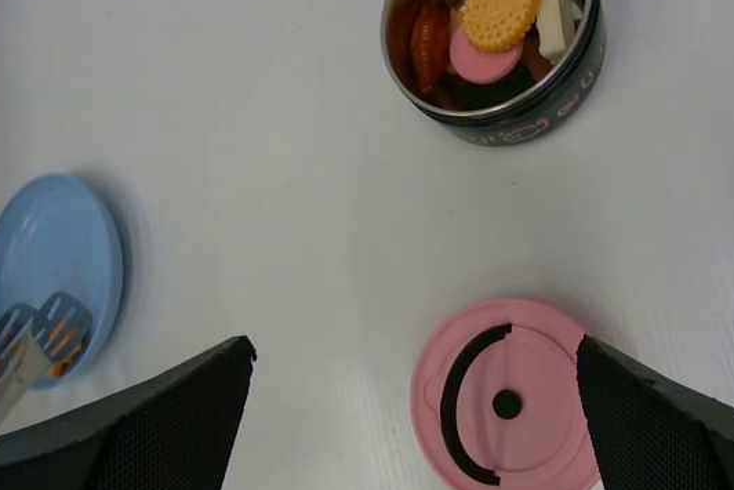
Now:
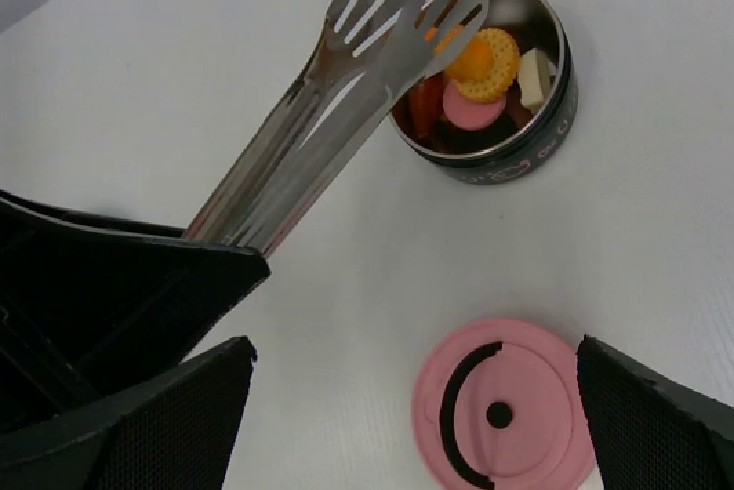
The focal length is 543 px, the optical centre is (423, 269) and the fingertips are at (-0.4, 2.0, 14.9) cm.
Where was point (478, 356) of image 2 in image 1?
[484, 340]
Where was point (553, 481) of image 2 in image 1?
[566, 477]
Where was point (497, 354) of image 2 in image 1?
[506, 337]
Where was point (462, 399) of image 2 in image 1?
[467, 386]
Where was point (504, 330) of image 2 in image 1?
[514, 311]
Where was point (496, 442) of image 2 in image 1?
[503, 434]
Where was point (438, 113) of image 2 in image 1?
[444, 64]
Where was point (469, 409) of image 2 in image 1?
[474, 397]
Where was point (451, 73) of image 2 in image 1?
[460, 17]
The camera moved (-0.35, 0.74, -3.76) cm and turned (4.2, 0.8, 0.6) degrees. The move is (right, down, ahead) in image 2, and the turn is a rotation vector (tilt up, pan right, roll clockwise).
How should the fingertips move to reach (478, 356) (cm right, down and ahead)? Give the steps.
In image 1: (484, 340)
Lens distortion: small
With the camera's turn undone = (484, 340) rotated by (-4.2, -0.8, -0.6) degrees = (478, 380)
Disparity in y = 380 - 356 = 24 px
Pixels from centre = 380 - 269 = 111 px
Depth = (focal length · move down - pixels from centre · move ahead) / disparity = (543 · 0.74 - 111 · (-3.76)) / 24 = (401.82 - (-417.36)) / 24 = 819.18 / 24 = 34.1 cm
Right of the camera = (x - centre x) · depth / focal length = (478 - 423) · 34.1 / 543 = 3.5 cm
Down from the camera = (y - centre y) · depth / focal length = (356 - 269) · 34.1 / 543 = 5.5 cm
Offset = (right, down, depth) - fingertips = (3.5, 5.5, 34.1) - (-0.4, 2.0, 14.9) = (3.9, 3.5, 19.2) cm
Between the fingers? no
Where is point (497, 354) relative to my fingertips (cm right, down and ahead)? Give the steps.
In image 1: (506, 337)
Lens distortion: small
With the camera's turn undone = (506, 337) rotated by (-4.2, -0.8, -0.6) degrees = (500, 377)
Disparity in y = 377 - 354 = 23 px
Pixels from centre = 377 - 269 = 108 px
Depth = (focal length · move down - pixels from centre · move ahead) / disparity = (543 · 0.74 - 108 · (-3.76)) / 23 = (401.82 - (-406.08)) / 23 = 807.9 / 23 = 35.1 cm
Right of the camera = (x - centre x) · depth / focal length = (497 - 423) · 35.1 / 543 = 4.8 cm
Down from the camera = (y - centre y) · depth / focal length = (354 - 269) · 35.1 / 543 = 5.5 cm
Offset = (right, down, depth) - fingertips = (4.8, 5.5, 35.1) - (-0.4, 2.0, 14.9) = (5.2, 3.5, 20.2) cm
Between the fingers? no
